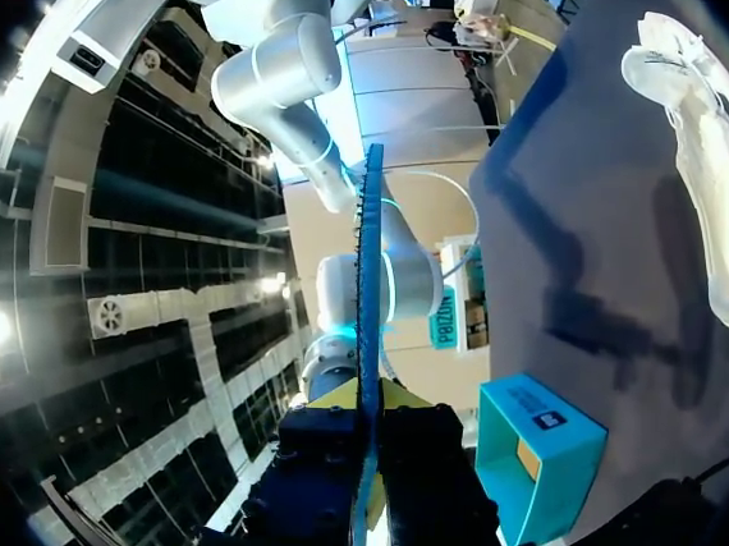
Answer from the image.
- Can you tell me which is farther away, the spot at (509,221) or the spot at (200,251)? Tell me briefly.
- The spot at (200,251) is further.
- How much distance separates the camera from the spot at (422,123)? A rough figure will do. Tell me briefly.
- 7 ft, roughly.
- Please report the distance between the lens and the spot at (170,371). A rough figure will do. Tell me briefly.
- About 13 ft from the camera.
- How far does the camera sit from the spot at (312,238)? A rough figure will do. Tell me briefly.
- Somewhere near 7 ft.
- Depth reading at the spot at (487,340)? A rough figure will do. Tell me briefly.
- Around 5 ft.
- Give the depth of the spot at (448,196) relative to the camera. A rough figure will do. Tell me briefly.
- Estimated at 7 ft.
